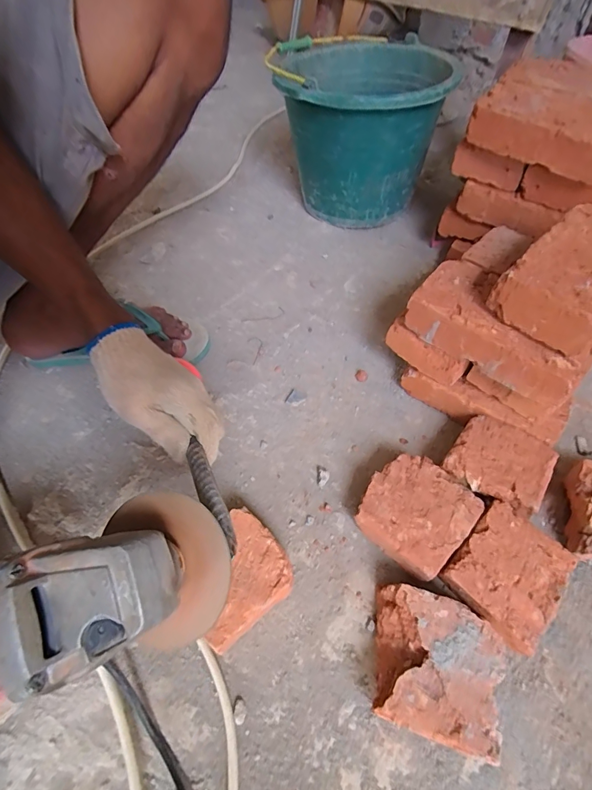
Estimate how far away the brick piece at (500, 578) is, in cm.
41.0
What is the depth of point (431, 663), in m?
0.34
